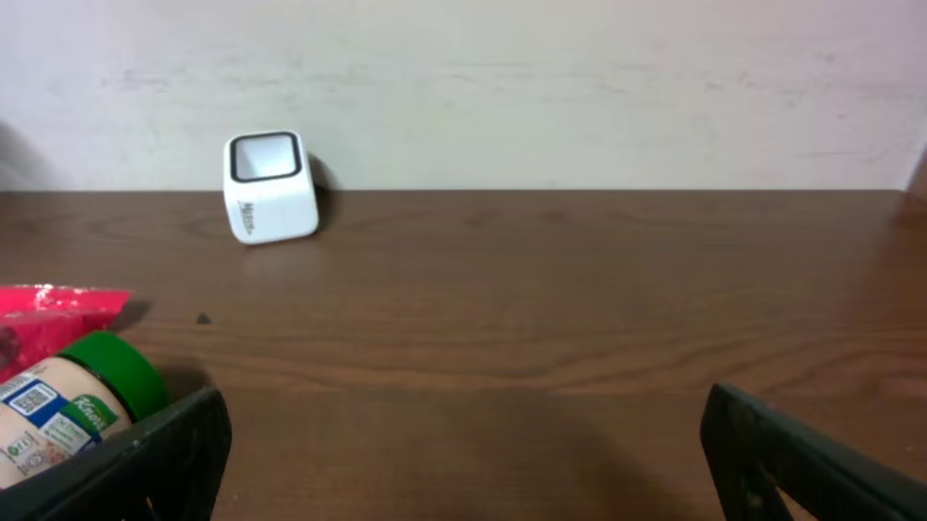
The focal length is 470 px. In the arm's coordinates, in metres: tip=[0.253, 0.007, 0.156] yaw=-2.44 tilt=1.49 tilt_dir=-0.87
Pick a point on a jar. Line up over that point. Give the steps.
Jar: pixel (91, 390)
Spot straight below the gripper: below the image
Gap right in the image ≈ -0.196 m
Gap up in the image ≈ 0.111 m
Image right, in the arm's axes = (cos(yaw), sin(yaw)) = (cos(-2.44), sin(-2.44)) = (-0.764, -0.645)
Image up, in the arm's axes = (-sin(yaw), cos(yaw)) = (0.645, -0.764)
Move = gap right × image right + gap up × image up = -0.196 × (-0.764, -0.645) + 0.111 × (0.645, -0.764) = (0.221, 0.042) m
Goal = tip + move = (0.253, 0.007) + (0.221, 0.042) = (0.474, 0.049) m
Length of the move = √(0.221² + 0.042²) = 0.225 m
Lined up to begin with (within 0.02 m)? 0.225 ≥ 0.02, so no
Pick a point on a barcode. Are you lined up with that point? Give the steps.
Barcode: pixel (39, 395)
Spot straight below the gripper: below the image
Gap right in the image ≈ -0.209 m
Gap up in the image ≈ 0.098 m
Image right, in the arm's axes = (cos(yaw), sin(yaw)) = (cos(-2.44), sin(-2.44)) = (-0.764, -0.645)
Image up, in the arm's axes = (-sin(yaw), cos(yaw)) = (0.645, -0.764)
Move = gap right × image right + gap up × image up = -0.209 × (-0.764, -0.645) + 0.098 × (0.645, -0.764) = (0.223, 0.060) m
Goal = tip + move = (0.253, 0.007) + (0.223, 0.060) = (0.476, 0.067) m
Length of the move = √(0.223² + 0.060²) = 0.231 m
Lined up (within 0.02 m)? 0.231 ≥ 0.02, so no
